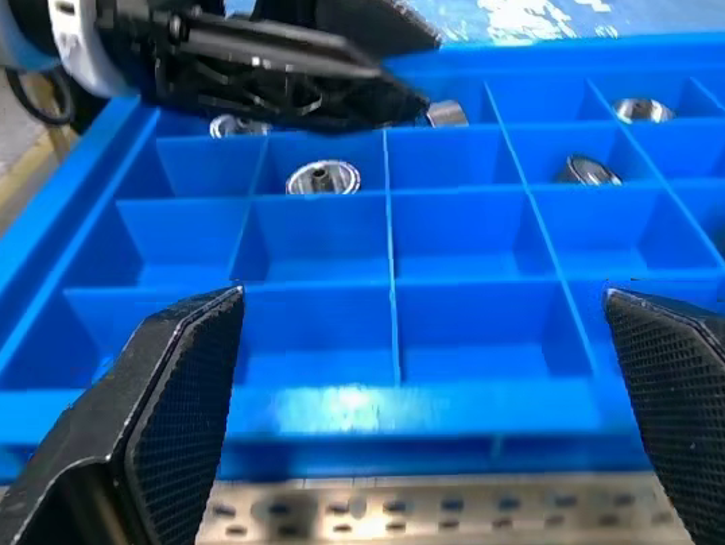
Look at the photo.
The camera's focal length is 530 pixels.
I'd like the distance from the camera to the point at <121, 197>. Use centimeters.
It's roughly 21.9 cm from the lens.
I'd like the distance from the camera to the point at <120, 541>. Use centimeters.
It's roughly 6.1 cm from the lens.
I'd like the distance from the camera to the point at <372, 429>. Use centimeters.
It's roughly 12.0 cm from the lens.
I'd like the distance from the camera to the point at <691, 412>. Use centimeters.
It's roughly 7.6 cm from the lens.
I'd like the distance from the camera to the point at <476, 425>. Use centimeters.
It's roughly 12.0 cm from the lens.
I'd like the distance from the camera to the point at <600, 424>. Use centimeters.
It's roughly 11.7 cm from the lens.
